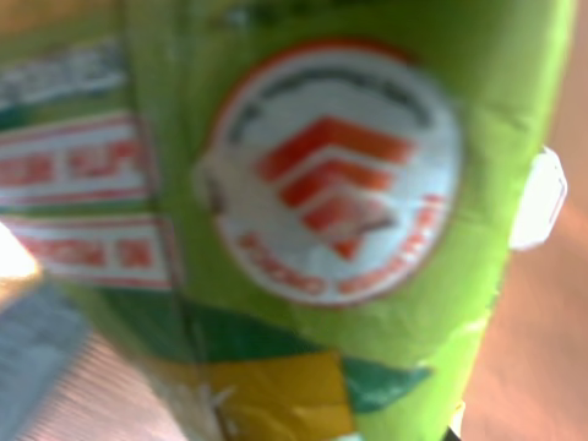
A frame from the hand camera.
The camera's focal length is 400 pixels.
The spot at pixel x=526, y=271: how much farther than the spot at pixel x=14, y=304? The spot at pixel x=526, y=271 is 230 mm farther back.
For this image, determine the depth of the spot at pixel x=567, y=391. It's about 587 mm away.
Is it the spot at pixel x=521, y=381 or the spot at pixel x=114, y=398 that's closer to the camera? The closer one is the spot at pixel x=114, y=398.
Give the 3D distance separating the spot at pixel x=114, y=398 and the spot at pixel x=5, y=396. About 92 mm, straight-line.
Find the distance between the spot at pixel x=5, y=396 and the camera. I'd say 382 mm.
